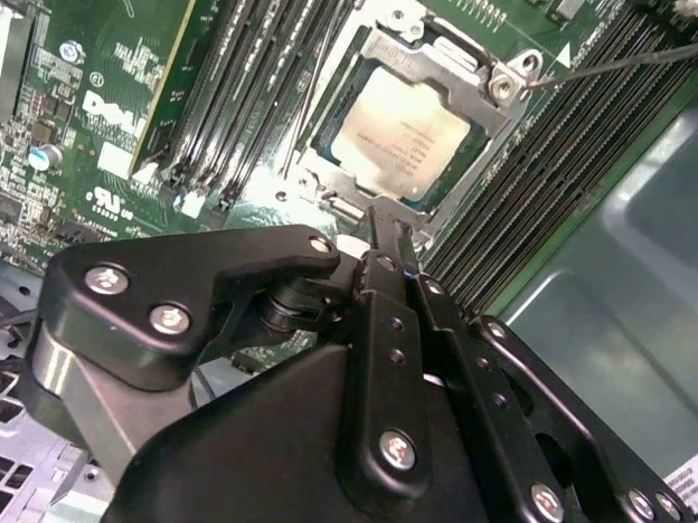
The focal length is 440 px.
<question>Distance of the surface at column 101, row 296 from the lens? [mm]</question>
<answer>65mm</answer>
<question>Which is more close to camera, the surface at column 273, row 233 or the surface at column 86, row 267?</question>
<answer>the surface at column 86, row 267</answer>
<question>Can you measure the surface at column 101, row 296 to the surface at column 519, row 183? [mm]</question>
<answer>168mm</answer>
